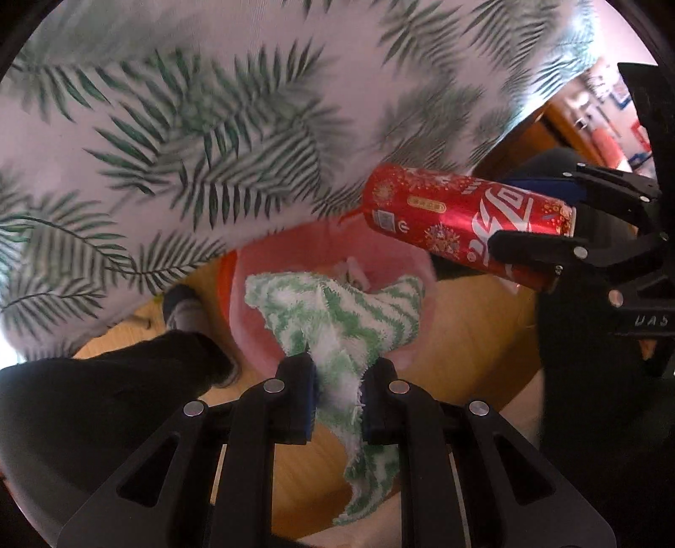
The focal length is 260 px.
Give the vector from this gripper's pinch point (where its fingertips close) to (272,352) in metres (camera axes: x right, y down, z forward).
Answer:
(-0.083, 0.067, 0.199)

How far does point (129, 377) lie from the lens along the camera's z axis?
215mm

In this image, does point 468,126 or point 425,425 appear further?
point 468,126

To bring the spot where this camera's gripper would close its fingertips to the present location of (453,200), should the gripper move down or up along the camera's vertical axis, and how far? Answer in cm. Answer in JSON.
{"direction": "up", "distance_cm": 7.9}

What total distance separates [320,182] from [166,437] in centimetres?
24.7

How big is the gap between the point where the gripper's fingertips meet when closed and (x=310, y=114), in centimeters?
16.1

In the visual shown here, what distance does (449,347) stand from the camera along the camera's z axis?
26.05 inches

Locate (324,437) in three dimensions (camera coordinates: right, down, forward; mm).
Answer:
(-25, 395, 548)

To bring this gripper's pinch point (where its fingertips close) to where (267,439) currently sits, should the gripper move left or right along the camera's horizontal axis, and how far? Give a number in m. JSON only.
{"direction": "left", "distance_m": 0.018}

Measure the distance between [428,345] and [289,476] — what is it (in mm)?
509

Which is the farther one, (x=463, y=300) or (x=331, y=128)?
(x=463, y=300)

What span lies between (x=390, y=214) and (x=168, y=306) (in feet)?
1.910

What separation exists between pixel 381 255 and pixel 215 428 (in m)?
0.442

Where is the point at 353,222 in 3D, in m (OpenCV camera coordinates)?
(0.033, -0.096, 0.455)

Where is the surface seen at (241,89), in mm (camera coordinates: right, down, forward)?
(-55, -110, 116)

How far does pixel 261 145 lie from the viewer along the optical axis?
175mm

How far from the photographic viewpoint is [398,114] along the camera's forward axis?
196 mm

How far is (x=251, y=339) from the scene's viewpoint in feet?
1.041

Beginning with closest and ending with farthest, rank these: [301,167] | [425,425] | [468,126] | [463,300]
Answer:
[425,425]
[301,167]
[468,126]
[463,300]

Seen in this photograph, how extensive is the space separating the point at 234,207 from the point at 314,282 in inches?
6.01

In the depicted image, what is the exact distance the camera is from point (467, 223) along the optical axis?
12.8 centimetres

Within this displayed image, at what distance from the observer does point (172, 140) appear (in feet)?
0.411

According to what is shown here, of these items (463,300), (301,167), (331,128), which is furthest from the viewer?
(463,300)

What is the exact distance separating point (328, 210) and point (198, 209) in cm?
15.8

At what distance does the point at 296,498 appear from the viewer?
0.482 m

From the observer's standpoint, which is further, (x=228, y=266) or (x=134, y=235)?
(x=228, y=266)

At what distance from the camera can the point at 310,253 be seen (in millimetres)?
574
